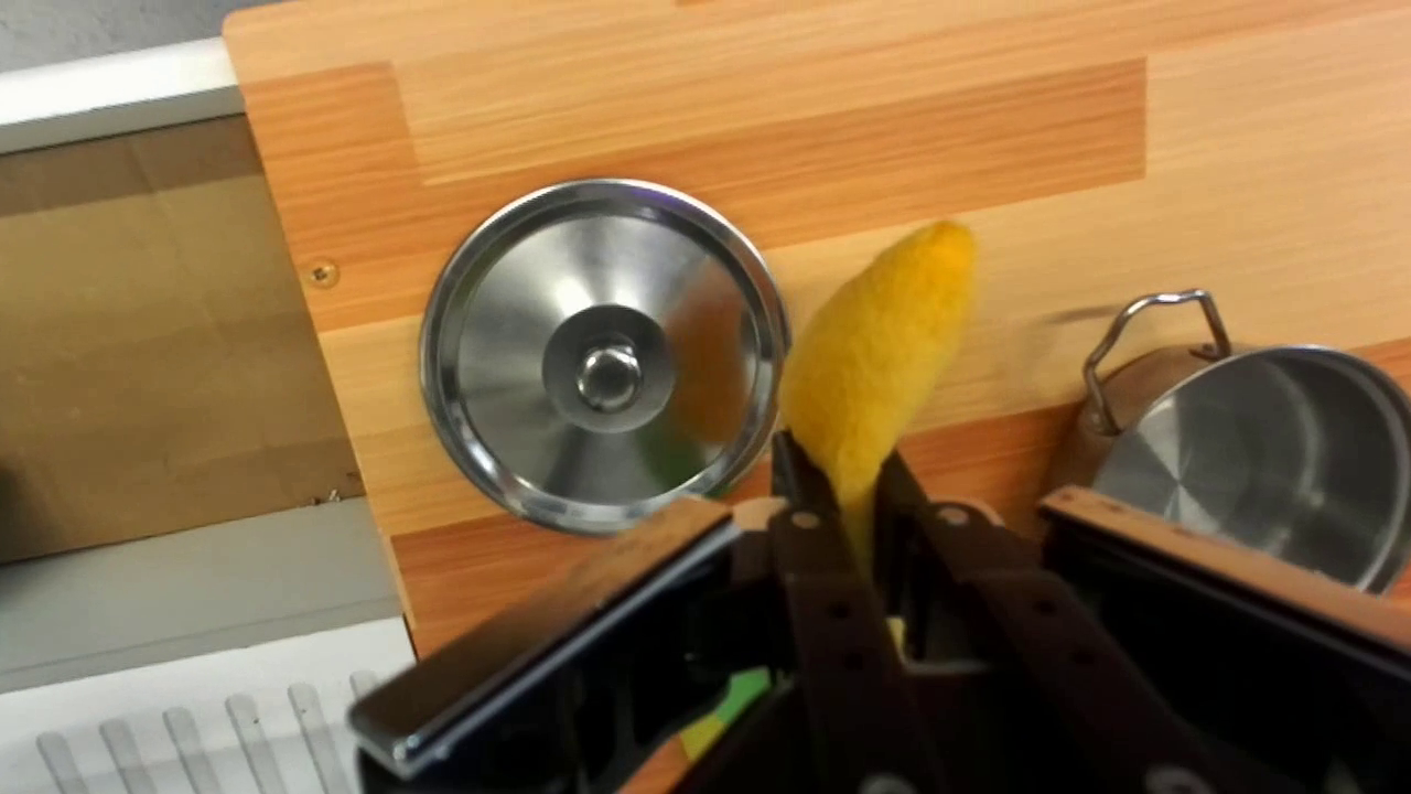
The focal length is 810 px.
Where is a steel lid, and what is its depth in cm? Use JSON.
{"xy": [604, 329], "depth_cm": 21.9}
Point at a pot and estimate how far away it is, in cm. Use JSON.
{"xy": [1247, 439], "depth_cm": 24.3}
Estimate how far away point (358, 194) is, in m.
0.208
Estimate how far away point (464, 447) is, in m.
0.224
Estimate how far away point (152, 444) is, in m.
0.315
